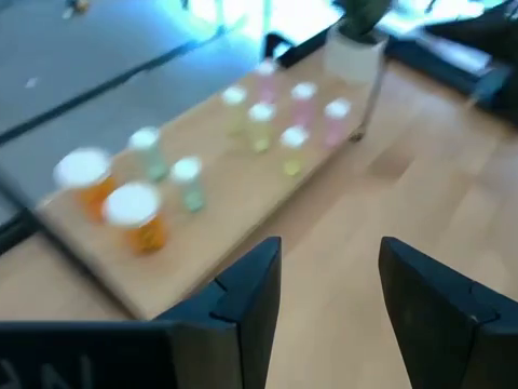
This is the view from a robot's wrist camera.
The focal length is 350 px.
[request] With x increasing to the right across the image, is the x-coordinate of the small greenish bottle at [185, 173] less than that of the white cap at [82, 169]?
[reply] no
[request] If this photo were flipped horizontally, which side of the small greenish bottle at [185, 173] would the white cap at [82, 169] appear on, left or right?
[reply] right
